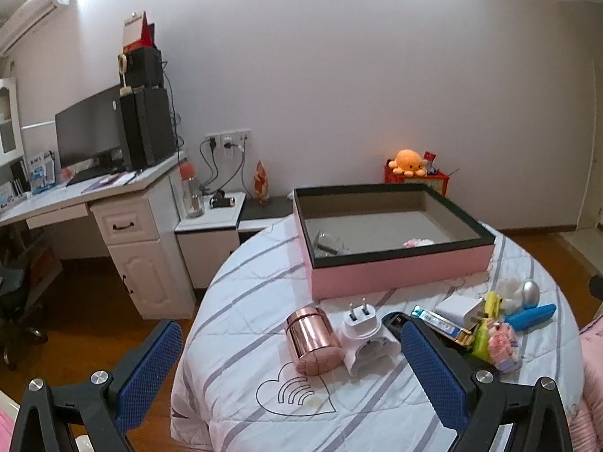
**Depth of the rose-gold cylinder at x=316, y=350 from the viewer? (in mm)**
About 211 mm

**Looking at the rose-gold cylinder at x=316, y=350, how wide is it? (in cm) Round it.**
About 4 cm

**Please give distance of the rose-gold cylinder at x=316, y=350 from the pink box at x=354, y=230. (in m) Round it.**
About 0.28 m

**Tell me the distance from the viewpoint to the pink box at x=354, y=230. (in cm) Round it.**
About 45 cm

